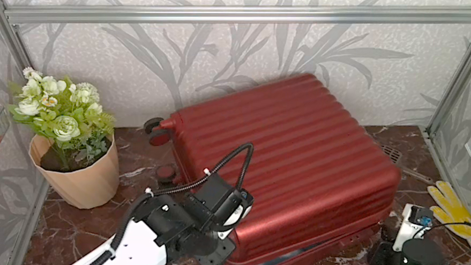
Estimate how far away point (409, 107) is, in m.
1.217
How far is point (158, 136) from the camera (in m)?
0.943
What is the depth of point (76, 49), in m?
1.055
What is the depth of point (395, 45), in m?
1.060
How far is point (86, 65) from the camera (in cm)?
109.3
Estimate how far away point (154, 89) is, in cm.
116.2
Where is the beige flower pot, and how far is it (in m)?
(83, 174), 0.912 m
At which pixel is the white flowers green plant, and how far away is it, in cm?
(80, 129), 87.0 cm
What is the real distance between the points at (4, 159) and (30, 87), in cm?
25.3
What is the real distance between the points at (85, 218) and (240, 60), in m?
0.594
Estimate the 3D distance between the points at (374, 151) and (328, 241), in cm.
21.5
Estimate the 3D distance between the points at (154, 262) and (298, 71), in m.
0.787
